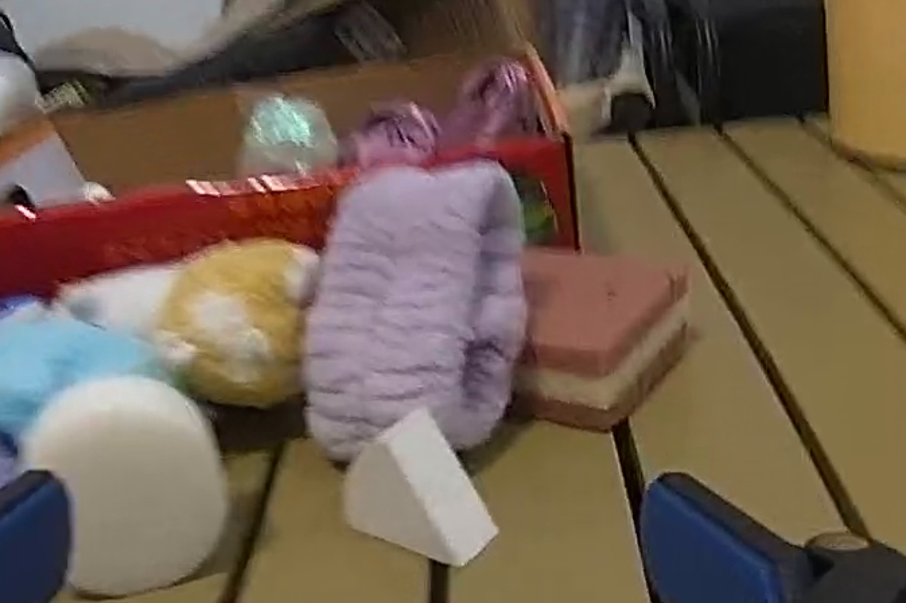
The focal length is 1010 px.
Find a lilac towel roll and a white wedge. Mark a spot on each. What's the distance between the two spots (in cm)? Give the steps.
Lilac towel roll: pixel (420, 322), depth ≈ 29.9 cm
White wedge: pixel (420, 497), depth ≈ 26.6 cm
Offset in the image plane ≈ 4.5 cm
Depth offset = 29.9 − 26.6 = 3.3 cm
Straight-line distance = √(offset in the image plane² + depth offset²) = √(4.5² + 3.3²) = 5.6 cm
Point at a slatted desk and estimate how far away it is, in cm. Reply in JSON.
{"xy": [831, 302], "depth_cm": 37.2}
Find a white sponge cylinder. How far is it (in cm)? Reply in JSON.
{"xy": [131, 483], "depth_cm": 26.6}
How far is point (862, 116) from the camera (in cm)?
51.2
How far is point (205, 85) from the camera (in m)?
0.72
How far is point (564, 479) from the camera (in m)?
0.30
